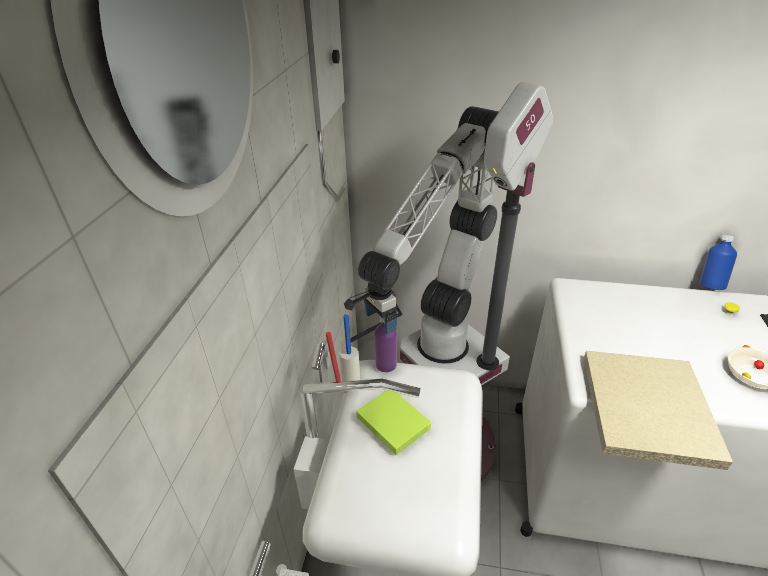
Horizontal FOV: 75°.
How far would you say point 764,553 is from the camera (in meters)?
1.952

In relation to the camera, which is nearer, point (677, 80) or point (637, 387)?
point (637, 387)

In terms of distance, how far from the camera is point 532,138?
143.5 centimetres

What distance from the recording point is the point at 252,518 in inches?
56.18

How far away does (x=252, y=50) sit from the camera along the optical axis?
1.181 meters

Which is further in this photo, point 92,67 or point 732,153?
point 732,153

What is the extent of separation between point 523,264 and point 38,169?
2.012 m

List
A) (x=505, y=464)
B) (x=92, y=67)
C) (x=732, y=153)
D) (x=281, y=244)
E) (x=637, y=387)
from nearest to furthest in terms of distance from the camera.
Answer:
(x=92, y=67)
(x=281, y=244)
(x=637, y=387)
(x=732, y=153)
(x=505, y=464)

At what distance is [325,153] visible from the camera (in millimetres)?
1854

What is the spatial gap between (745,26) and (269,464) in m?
2.072

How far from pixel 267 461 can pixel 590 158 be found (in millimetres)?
1627

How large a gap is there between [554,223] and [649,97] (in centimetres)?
58.8

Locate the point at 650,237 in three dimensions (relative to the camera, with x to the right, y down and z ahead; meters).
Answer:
(1.135, -0.215, 2.138)

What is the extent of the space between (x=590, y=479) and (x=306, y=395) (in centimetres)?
116.0

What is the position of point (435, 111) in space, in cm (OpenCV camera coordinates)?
(20.3, -69.5, 197.6)

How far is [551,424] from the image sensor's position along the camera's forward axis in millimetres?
1893

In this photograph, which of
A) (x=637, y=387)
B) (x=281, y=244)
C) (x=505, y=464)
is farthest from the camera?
(x=505, y=464)

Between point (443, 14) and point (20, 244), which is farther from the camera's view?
point (443, 14)

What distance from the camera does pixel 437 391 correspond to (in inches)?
63.10

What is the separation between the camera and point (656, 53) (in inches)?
68.14

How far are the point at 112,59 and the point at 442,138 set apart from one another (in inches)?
59.08

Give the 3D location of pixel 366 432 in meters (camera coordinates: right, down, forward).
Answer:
(-0.052, 0.426, 1.481)

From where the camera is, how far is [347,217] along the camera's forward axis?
2.295m
